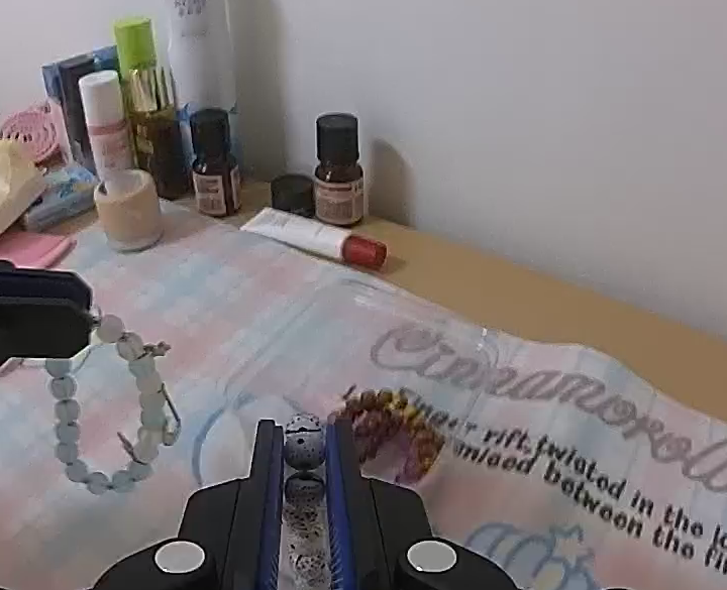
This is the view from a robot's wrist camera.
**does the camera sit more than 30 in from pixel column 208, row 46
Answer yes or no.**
no

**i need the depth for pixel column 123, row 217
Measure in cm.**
41.7 cm

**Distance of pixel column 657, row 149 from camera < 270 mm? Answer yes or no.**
no

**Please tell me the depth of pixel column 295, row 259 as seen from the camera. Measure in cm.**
42.8 cm

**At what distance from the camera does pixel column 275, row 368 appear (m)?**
0.344 m

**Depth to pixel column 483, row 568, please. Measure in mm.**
77 mm

